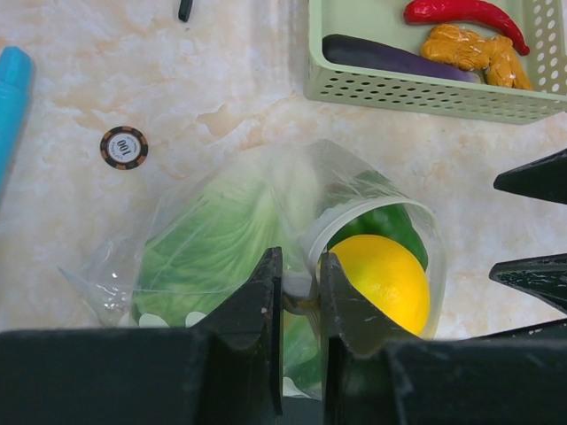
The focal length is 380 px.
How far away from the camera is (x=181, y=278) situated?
8.99 inches

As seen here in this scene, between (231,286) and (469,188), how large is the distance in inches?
11.86

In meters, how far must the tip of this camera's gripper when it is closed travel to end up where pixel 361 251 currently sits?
0.05

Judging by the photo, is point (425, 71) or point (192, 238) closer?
point (192, 238)

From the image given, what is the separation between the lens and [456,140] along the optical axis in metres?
0.41

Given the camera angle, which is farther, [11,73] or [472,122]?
[472,122]

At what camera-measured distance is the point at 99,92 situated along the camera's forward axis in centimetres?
35.0

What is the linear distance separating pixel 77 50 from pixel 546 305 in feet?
1.76

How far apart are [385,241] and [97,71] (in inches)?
12.01

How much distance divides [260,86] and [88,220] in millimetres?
201

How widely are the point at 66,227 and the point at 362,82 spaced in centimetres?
28.5

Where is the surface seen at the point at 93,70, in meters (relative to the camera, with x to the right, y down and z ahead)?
(-0.171, -0.129, 0.352)

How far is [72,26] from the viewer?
0.35 meters

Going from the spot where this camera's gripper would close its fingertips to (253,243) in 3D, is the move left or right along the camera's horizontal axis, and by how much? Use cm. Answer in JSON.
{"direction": "left", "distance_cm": 2.5}

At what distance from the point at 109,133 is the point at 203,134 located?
81mm

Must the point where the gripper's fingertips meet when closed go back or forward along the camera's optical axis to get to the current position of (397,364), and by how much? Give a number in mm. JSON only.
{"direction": "back", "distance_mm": 114}

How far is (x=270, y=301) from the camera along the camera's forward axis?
0.309 feet

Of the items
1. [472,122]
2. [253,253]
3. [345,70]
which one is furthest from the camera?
[472,122]

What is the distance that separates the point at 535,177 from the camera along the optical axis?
25.2 cm

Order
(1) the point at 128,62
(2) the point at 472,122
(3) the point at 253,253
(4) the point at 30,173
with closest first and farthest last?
(3) the point at 253,253
(4) the point at 30,173
(1) the point at 128,62
(2) the point at 472,122

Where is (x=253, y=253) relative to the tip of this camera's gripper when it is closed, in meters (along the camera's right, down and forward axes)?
(-0.025, 0.005, 0.080)

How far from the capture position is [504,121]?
0.42 metres

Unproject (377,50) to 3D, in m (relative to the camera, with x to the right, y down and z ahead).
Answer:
(0.088, -0.151, 0.352)

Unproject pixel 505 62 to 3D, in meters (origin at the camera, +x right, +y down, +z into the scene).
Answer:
(0.238, -0.161, 0.396)

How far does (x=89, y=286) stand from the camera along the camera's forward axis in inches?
12.73

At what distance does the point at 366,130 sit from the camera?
0.39m

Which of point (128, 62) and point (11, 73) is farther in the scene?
point (128, 62)
